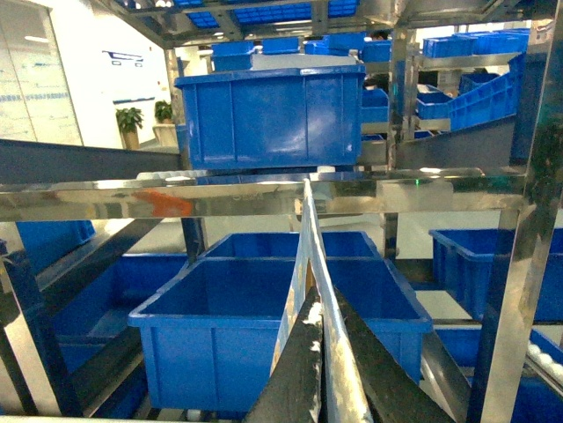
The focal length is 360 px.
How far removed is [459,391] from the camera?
22.62 inches

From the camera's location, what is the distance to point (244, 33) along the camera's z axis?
37.61 inches

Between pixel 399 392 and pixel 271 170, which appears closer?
pixel 399 392

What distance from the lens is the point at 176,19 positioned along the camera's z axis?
0.928 meters

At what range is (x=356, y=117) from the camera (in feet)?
2.093

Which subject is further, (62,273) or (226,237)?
(226,237)

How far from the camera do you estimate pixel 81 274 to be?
665 mm

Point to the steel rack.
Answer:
[264, 196]

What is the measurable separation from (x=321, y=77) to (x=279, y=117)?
100 mm

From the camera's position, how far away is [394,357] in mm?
533

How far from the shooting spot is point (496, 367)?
43.2 cm

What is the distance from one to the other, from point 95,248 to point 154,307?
0.217m

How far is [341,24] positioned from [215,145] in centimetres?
54.4

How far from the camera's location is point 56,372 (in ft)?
1.694

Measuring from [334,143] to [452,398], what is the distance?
19.33 inches

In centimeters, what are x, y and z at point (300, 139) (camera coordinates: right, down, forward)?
(1.9, -14.3, 64.9)

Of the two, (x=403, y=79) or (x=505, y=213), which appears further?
(x=403, y=79)

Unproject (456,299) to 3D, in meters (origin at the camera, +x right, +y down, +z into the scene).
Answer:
(0.458, 0.225, 0.973)
